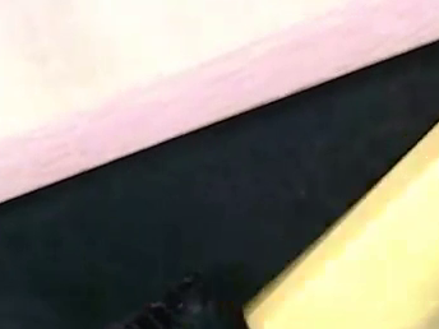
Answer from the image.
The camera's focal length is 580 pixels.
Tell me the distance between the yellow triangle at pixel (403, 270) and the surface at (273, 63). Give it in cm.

4.8 cm

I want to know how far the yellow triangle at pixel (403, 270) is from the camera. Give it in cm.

11.2 cm

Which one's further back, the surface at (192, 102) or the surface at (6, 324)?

the surface at (6, 324)

